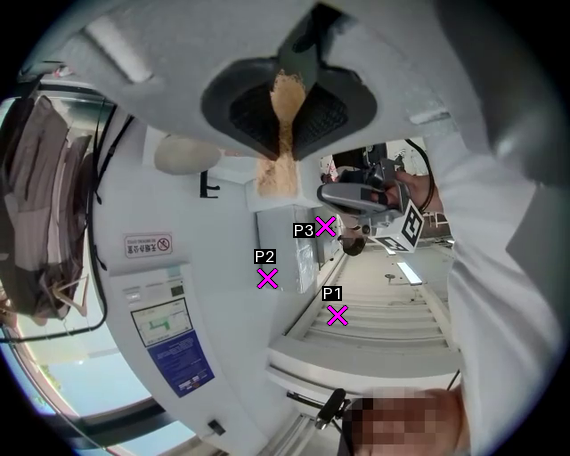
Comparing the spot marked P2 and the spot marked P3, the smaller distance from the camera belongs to the spot marked P2.
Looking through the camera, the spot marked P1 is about 6.4 ft away.
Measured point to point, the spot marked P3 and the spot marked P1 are 5.3 ft apart.
